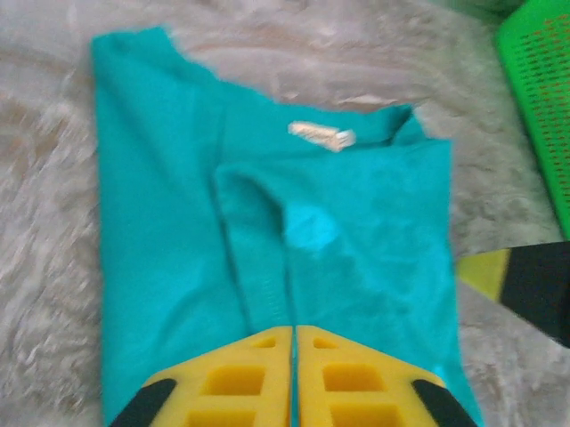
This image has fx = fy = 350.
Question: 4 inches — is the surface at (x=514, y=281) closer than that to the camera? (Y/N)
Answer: N

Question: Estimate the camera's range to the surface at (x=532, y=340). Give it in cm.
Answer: About 31.9 centimeters from the camera.

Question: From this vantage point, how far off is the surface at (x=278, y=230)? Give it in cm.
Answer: Its depth is about 18.4 centimeters.

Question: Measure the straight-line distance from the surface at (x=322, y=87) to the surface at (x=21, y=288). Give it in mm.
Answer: Straight line: 201 millimeters.

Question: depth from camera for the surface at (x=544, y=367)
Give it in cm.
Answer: Depth: 32.1 centimeters.

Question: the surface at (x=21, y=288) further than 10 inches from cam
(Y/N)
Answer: N

